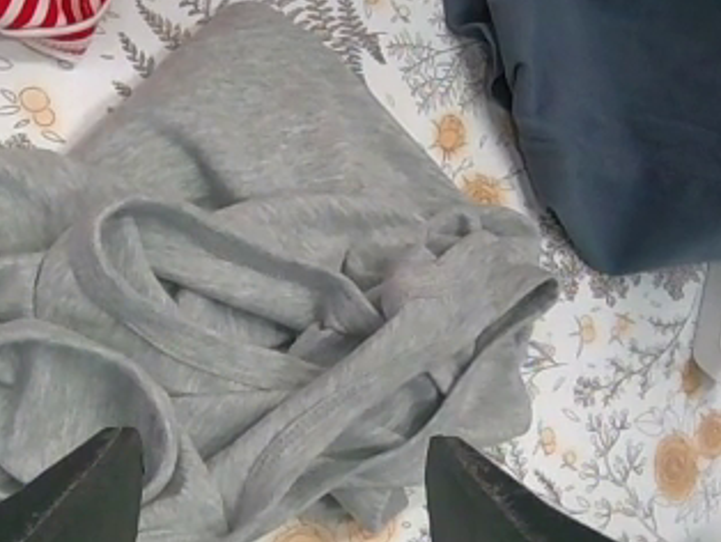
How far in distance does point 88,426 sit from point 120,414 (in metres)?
0.01

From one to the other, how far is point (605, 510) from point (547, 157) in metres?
0.20

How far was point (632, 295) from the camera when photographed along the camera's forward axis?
535 mm

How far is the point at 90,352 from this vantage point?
274 mm

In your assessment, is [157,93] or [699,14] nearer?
[157,93]

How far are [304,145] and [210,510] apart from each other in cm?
16.2

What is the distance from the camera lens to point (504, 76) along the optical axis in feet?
1.55

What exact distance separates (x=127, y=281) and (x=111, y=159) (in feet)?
0.25

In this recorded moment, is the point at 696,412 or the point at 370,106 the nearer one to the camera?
the point at 370,106

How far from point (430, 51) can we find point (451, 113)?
0.03m

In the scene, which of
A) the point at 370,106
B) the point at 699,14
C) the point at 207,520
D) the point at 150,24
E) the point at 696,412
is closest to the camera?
the point at 207,520

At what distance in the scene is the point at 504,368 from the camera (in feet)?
1.34

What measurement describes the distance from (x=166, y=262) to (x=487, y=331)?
5.83 inches

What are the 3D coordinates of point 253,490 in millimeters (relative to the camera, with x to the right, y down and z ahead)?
(-38, 77, 309)

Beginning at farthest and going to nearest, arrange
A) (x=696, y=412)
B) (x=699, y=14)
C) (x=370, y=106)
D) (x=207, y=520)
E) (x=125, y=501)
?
(x=696, y=412)
(x=699, y=14)
(x=370, y=106)
(x=207, y=520)
(x=125, y=501)

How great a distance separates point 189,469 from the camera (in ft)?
0.97

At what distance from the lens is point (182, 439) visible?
29.7cm

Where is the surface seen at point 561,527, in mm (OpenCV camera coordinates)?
(22, 29, 101)

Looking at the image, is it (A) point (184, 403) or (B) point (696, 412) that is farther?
(B) point (696, 412)

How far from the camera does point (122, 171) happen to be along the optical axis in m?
0.34

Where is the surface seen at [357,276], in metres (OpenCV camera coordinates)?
(-0.002, 0.003, 0.366)

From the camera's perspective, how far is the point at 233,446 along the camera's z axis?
0.31m

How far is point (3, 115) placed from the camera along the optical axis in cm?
33.8
